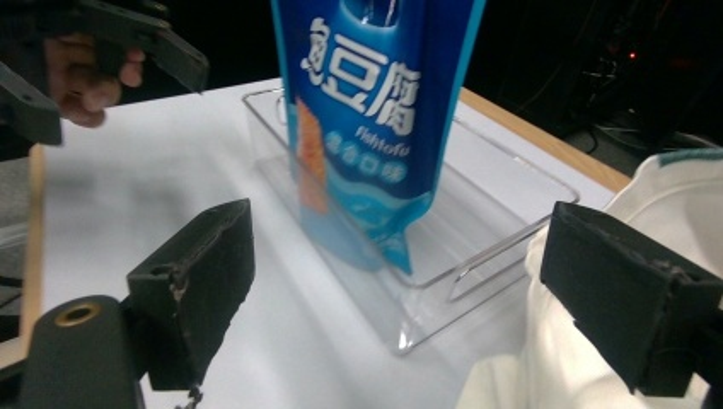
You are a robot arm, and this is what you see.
3D dist point [289, 126] to point [444, 128]: 15.2 centimeters.
point [77, 41] range from camera: 24.9 centimeters.
the tray at [503, 213] depth (from camera): 35.7 centimeters.
the pouch at [375, 111] camera depth: 21.1 centimeters.
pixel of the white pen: Not in frame.
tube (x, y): No tube visible.
